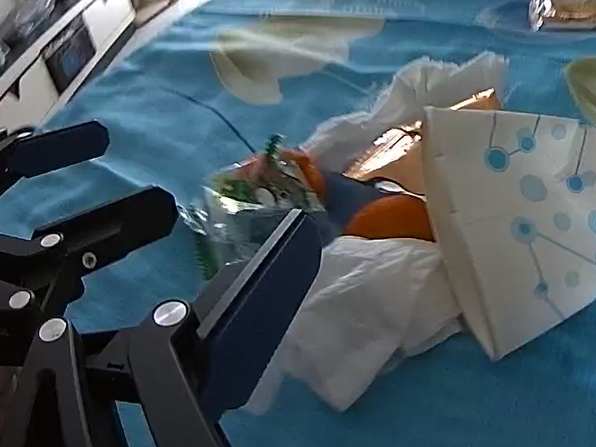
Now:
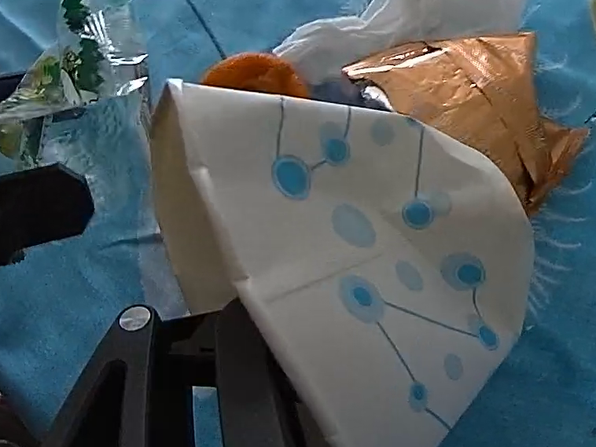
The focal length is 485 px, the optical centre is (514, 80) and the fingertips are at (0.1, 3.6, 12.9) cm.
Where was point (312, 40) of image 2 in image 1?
[332, 136]
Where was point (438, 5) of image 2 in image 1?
[431, 94]
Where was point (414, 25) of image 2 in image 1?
[413, 112]
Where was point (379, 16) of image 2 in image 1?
[383, 108]
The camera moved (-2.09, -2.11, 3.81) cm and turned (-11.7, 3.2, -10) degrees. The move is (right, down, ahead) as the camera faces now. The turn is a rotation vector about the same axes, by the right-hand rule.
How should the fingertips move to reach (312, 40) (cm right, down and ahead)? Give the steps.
In image 1: (332, 136)
Lens distortion: too large to triangulate
Estimated depth ≈ 19.5 cm
Right of the camera ≈ -8.7 cm
Down from the camera ≈ -1.7 cm
Offset = (right, down, depth) - fingertips = (-8.7, -1.7, 19.5) - (0.1, 3.6, 12.9) = (-8.8, -5.3, 6.6) cm
Between the fingers? no
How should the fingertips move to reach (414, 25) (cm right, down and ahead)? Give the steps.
In image 1: (413, 112)
Lens distortion: small
Corrected for the turn = (413, 112) rotated by (11.7, -3.2, 10) degrees = (388, -8)
Parallax in y = -8 - 25 = -33 px
Pixels from centre = -8 - 80 = -88 px
Depth = (focal length × move down - pixels from centre × move ahead) / parallax = (485 × (-2.11) - (-88) × 3.81) / (-33) = (-1023.35 - (-335.28)) / (-33) = -688.07 / (-33) = 20.9 cm
Right of the camera = (x - centre x) × depth / focal length = (414 - 514) × 20.9 / 485 = -4.3 cm
Down from the camera = (y - centre y) × depth / focal length = (25 - 80) × 20.9 / 485 = -2.4 cm
Offset = (right, down, depth) - fingertips = (-4.3, -2.4, 20.9) - (0.1, 3.6, 12.9) = (-4.4, -6.0, 8.0) cm
Between the fingers? no
